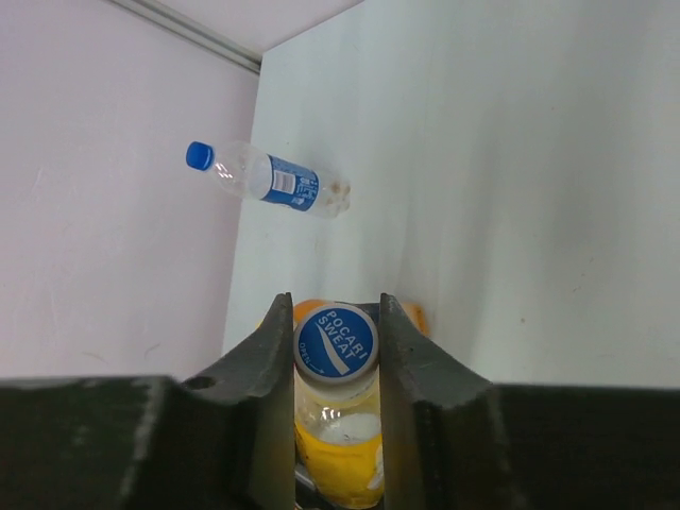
Seen from the camera, of pixel column 660, row 276 and pixel column 238, row 86 the further one is pixel column 238, row 86.
From where the picture was taken, pixel column 521, row 30 is about 17.9 inches away.
Of pixel column 435, row 388 and pixel column 52, row 130, nearest the camera position is pixel column 435, row 388.
Checking pixel column 47, row 366 against pixel column 644, row 375, the farther from the camera turns out to be pixel column 47, row 366.
The segment joining pixel column 660, row 276 and pixel column 521, row 30 has a length of 11.7 inches.
Pixel column 644, row 375 and pixel column 52, row 130 are 33.1 inches apart.
